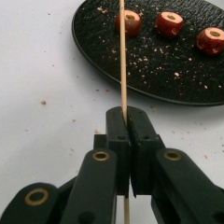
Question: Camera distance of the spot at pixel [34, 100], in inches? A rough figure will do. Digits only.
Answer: 7

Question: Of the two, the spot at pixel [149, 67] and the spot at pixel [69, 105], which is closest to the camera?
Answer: spot at pixel [69, 105]

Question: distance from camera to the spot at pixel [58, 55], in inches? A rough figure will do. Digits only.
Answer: 8

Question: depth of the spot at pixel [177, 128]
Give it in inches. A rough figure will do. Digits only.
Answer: 7

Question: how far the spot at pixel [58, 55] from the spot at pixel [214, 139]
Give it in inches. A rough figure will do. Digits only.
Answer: 7

